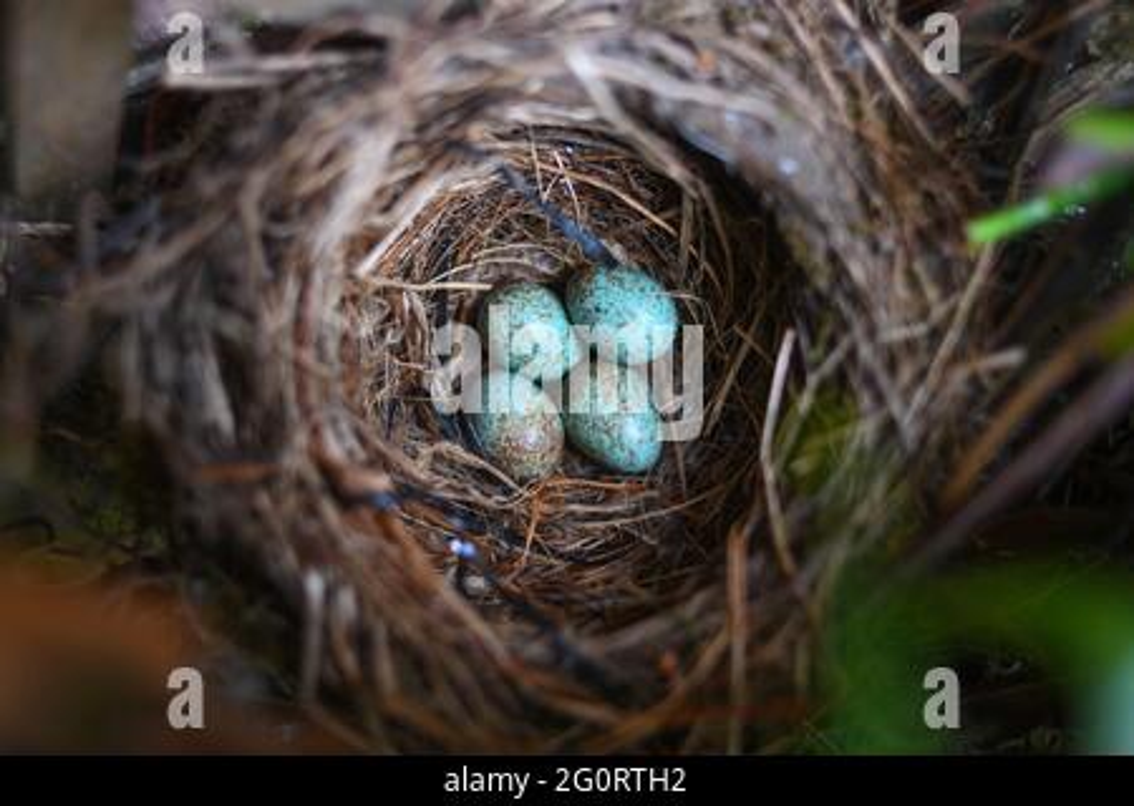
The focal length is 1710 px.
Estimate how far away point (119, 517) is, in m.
0.339
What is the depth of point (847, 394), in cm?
33.4
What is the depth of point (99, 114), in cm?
32.7
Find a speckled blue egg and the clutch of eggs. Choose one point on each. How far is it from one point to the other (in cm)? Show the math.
Speckled blue egg: pixel (613, 416), depth: about 38.4 cm
Clutch of eggs: pixel (593, 386), depth: about 38.7 cm
Difference across the image: about 0.8 cm
Depth difference = 38.7 - 38.4 = 0.3 cm
Distance = sqrt(difference across the image^2 + depth difference^2) = sqrt(0.8^2 + 0.3^2) = 0.9 cm
